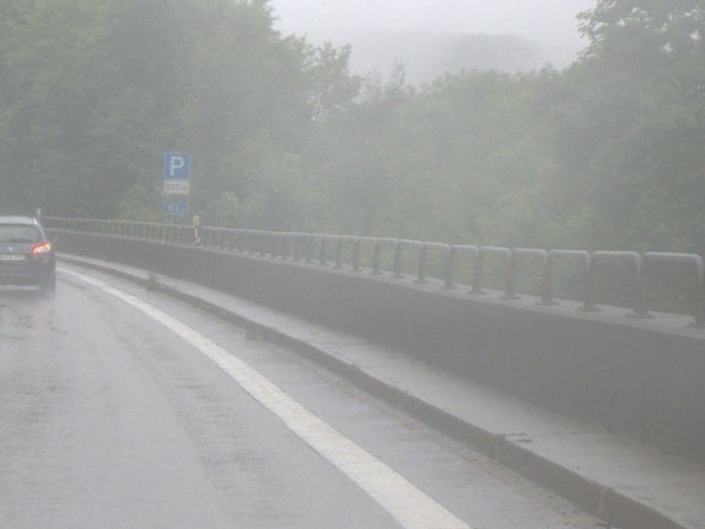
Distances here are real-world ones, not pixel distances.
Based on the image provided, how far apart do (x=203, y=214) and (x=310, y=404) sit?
1855 inches

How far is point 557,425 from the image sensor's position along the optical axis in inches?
837

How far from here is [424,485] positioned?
18382 mm

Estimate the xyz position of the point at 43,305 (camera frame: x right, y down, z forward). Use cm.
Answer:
(-578, 75, 6054)

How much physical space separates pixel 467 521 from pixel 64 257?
4495cm

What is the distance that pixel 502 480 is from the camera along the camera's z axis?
18.9 metres

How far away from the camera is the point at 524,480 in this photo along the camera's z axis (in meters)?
18.9

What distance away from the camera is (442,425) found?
24.0 m

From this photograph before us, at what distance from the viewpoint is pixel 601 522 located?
16321mm

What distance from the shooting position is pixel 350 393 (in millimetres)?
27836

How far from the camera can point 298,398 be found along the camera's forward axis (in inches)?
1078

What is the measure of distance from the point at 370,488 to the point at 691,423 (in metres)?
2.14

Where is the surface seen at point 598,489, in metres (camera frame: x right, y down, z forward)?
(1.26, 1.15, 16.86)

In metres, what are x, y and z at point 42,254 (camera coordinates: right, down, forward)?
(-5.81, -0.20, 60.68)

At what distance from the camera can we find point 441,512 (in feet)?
55.2
